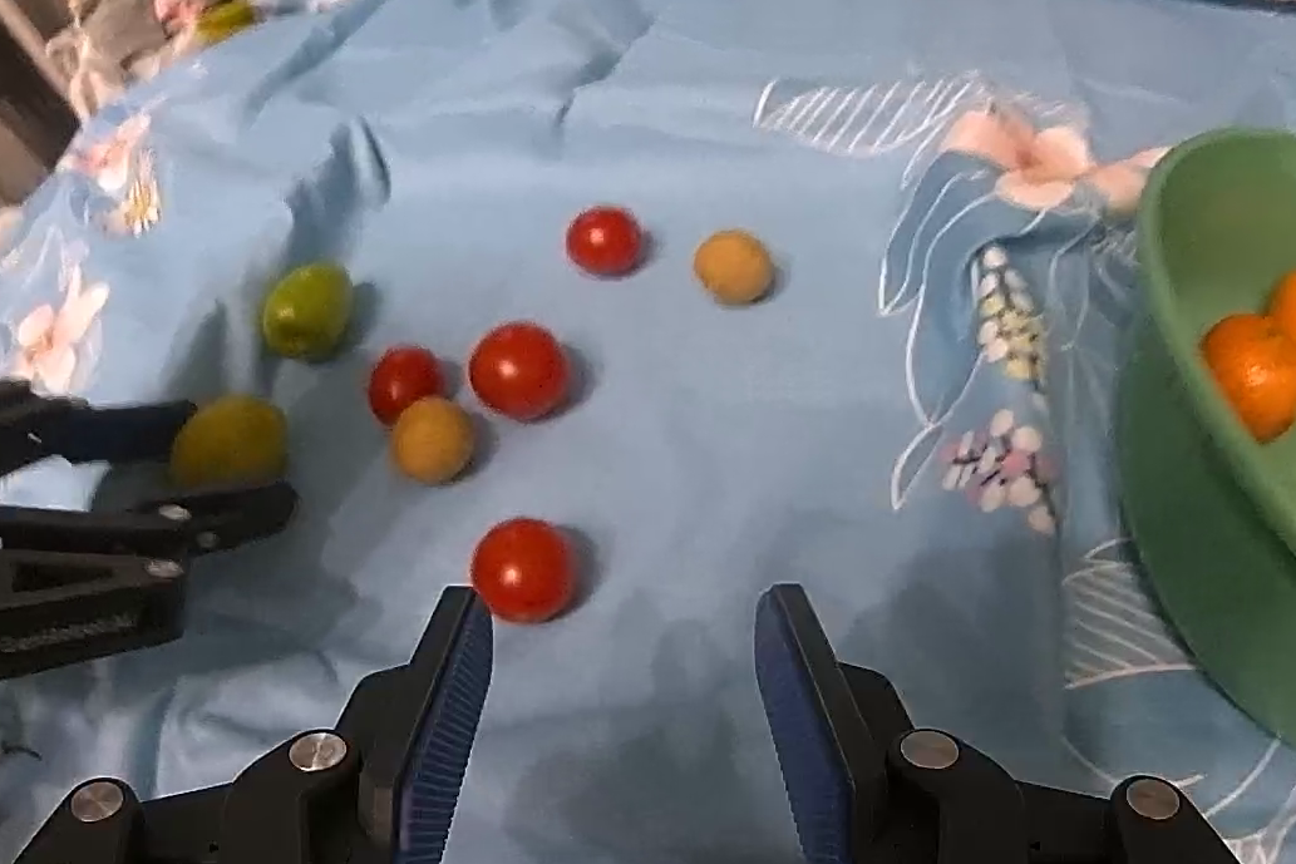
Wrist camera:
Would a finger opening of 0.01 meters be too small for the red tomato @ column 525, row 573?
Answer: Yes.
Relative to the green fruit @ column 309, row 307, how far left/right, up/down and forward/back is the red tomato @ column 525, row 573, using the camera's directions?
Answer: Right by 0.093 meters / down by 0.079 meters / back by 0.078 meters.
